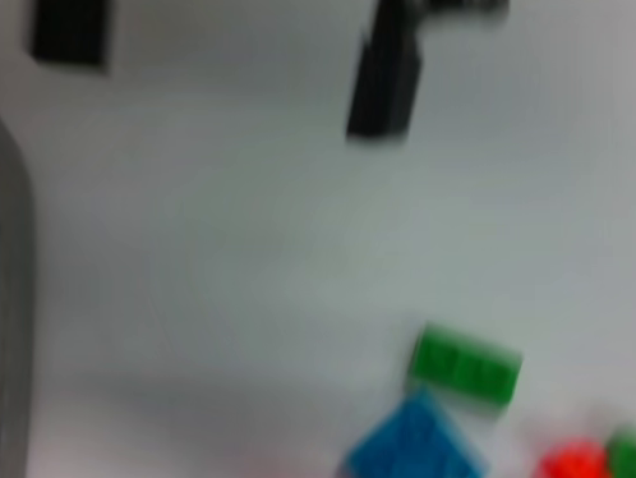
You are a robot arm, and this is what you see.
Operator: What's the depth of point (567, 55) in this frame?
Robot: The estimated depth of point (567, 55) from the camera is 287 millimeters.
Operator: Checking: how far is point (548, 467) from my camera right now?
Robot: The photo places point (548, 467) at a depth of 242 millimeters.
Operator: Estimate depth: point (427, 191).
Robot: The camera is separated from point (427, 191) by 270 millimeters.
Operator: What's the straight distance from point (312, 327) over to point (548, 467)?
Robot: The real-world distance between point (312, 327) and point (548, 467) is approximately 85 millimeters.
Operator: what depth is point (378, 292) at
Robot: Point (378, 292) appears at a camera distance of 258 millimeters.
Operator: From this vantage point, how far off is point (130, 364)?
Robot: Point (130, 364) appears at a camera distance of 245 millimeters.
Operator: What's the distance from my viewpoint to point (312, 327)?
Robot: Looking through the camera, point (312, 327) is about 253 millimeters away.
